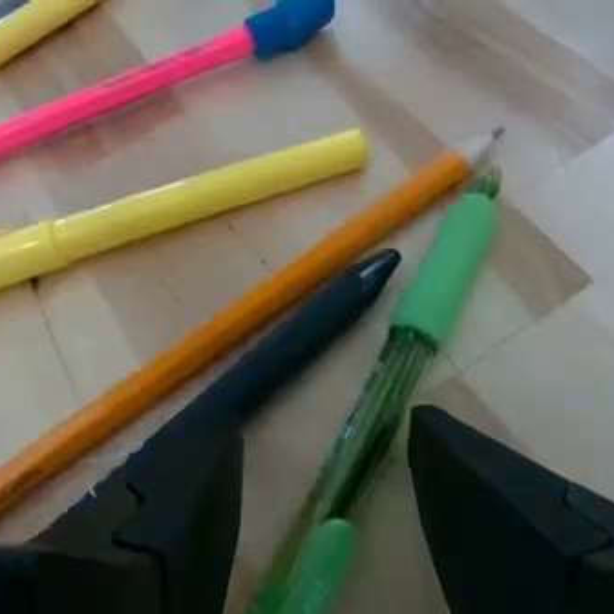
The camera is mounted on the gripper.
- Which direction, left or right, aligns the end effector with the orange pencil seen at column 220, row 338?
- The answer is left.
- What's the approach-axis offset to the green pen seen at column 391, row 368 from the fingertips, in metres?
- That'd be 0.010 metres.
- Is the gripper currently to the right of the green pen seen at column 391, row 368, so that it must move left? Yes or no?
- No
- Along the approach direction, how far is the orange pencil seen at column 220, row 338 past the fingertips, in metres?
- Approximately 0.021 metres.
